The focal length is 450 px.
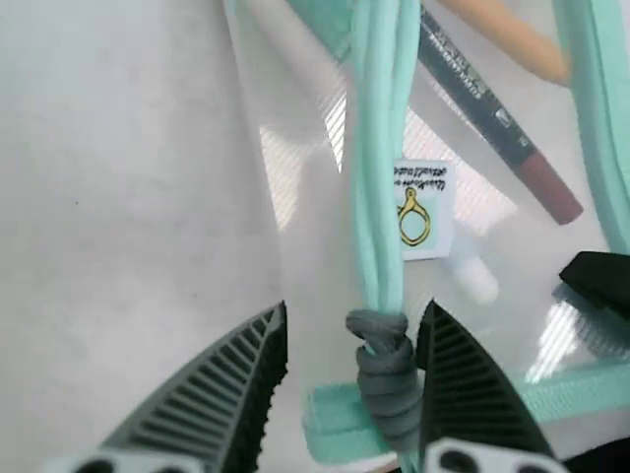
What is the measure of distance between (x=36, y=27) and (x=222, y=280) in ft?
0.435

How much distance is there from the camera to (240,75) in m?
0.183

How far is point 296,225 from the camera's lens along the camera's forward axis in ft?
0.691

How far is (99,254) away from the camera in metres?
0.220

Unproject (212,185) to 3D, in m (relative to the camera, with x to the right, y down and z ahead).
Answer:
(-0.043, -0.021, 0.204)

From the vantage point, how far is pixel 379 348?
0.130m

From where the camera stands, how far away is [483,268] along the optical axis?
0.650 ft

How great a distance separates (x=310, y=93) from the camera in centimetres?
18.5

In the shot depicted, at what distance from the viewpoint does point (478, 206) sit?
0.637 ft

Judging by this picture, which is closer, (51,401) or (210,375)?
(210,375)

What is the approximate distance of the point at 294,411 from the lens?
25.6cm

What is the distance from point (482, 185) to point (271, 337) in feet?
0.404

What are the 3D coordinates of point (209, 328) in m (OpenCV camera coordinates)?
(-0.052, 0.051, 0.239)

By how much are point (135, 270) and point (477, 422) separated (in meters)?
0.184

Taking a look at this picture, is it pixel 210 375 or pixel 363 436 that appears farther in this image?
pixel 363 436

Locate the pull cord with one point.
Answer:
(378, 196)

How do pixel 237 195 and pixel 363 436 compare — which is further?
pixel 237 195

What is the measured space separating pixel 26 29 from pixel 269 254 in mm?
137
